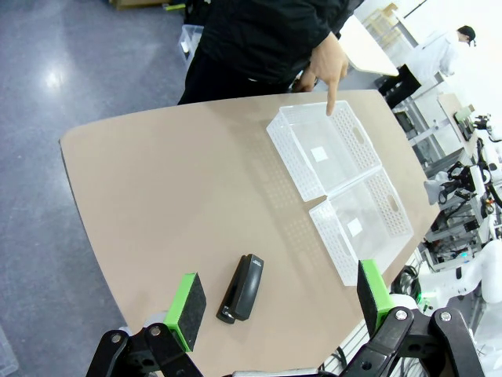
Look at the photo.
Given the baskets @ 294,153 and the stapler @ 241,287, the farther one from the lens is the baskets.
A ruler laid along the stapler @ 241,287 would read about 121 millimetres.
